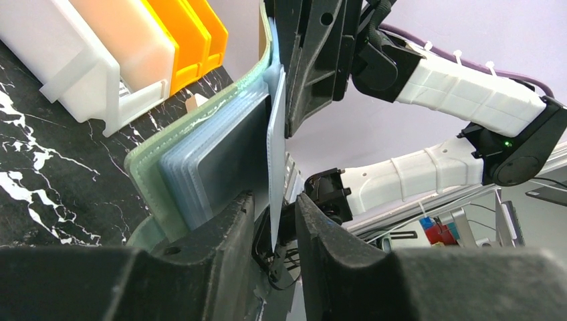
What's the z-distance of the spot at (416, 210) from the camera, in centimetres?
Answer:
75.0
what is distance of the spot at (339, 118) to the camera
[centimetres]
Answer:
70.9
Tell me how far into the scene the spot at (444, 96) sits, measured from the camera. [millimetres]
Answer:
334
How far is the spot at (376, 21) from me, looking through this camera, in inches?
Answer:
11.2
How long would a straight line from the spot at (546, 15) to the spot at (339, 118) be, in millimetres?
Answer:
437
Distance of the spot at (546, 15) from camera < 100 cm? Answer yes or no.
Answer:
Yes.
